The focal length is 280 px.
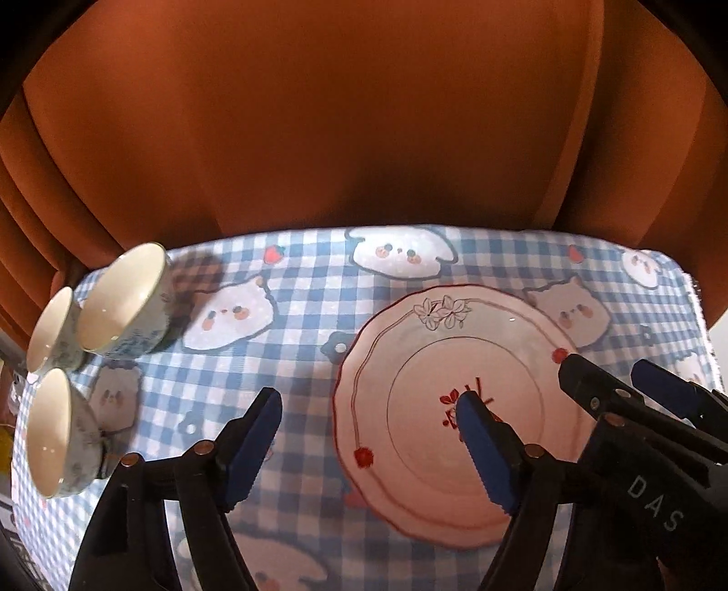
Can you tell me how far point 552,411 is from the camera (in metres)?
0.158

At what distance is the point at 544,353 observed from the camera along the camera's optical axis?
174 millimetres

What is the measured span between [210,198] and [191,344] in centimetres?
16.0

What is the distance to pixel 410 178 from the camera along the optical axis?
0.241m

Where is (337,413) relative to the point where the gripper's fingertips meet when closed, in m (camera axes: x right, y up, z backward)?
(-0.016, -0.020, -0.023)

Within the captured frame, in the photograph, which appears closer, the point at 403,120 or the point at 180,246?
the point at 403,120

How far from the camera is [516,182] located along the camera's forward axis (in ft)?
0.732

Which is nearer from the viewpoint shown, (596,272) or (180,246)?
(596,272)

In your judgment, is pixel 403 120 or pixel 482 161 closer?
pixel 403 120

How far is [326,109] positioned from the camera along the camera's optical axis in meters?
0.181

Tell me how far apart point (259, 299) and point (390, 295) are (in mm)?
121

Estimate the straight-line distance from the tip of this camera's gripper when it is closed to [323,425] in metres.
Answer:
0.072

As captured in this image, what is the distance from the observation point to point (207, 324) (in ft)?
0.775

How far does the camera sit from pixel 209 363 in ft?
0.701

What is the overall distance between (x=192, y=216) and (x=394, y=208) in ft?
0.779

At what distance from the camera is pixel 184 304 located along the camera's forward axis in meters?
0.254

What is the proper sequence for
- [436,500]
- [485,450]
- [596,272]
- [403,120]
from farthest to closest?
[596,272], [403,120], [436,500], [485,450]

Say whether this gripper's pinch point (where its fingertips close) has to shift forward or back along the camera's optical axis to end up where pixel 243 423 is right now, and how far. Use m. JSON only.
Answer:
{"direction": "back", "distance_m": 0.048}

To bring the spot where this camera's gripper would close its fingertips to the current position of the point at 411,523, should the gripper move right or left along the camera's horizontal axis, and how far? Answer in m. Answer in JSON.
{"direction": "right", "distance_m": 0.024}

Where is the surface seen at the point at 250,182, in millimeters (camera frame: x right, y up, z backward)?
(-117, 137, -242)

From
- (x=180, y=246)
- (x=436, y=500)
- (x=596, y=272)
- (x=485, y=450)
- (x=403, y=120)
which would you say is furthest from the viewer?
(x=180, y=246)

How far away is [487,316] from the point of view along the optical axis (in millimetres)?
195

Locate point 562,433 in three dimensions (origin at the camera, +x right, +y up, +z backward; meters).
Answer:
(0.131, -0.078, -0.142)

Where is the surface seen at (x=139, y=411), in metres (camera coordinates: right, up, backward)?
(-0.210, -0.087, -0.186)

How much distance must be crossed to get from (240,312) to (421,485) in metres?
0.207

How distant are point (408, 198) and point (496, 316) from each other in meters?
0.147

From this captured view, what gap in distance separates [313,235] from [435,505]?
0.263m
